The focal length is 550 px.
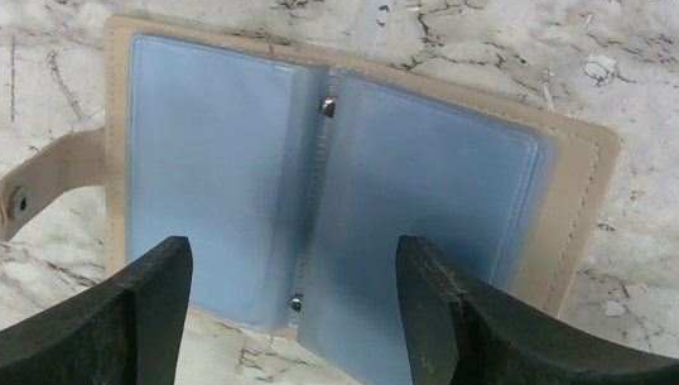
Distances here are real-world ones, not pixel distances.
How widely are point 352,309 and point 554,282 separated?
0.206ft

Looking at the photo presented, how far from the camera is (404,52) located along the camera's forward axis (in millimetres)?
160

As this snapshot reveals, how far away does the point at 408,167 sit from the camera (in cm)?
15.6

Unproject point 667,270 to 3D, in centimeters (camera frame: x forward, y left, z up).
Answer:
(16.2, -9.5, -2.3)

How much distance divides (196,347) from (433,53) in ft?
0.478

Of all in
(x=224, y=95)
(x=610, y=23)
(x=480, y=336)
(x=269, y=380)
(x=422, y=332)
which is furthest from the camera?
(x=269, y=380)

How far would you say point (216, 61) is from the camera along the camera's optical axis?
16.2 cm

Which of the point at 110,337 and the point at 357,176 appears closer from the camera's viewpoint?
the point at 110,337

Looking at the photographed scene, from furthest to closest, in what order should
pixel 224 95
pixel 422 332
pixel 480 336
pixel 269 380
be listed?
pixel 269 380 > pixel 224 95 > pixel 422 332 > pixel 480 336

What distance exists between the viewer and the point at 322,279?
0.181 m

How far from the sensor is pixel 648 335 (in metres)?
0.171

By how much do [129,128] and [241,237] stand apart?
53mm

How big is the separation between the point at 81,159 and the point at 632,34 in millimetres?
172

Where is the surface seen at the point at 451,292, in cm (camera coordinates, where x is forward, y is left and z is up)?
(10.2, -2.0, -1.8)

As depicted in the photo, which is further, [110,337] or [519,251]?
[519,251]

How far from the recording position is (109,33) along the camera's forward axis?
18.0 cm

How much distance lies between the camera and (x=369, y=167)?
0.530 feet

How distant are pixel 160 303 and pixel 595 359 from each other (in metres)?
0.085

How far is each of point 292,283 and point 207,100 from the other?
6.8 centimetres

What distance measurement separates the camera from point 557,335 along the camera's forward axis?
8.2 cm

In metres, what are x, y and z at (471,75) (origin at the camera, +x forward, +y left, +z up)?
(0.157, -0.038, 0.034)

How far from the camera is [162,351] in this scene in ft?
0.383

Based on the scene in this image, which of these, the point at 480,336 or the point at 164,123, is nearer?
the point at 480,336
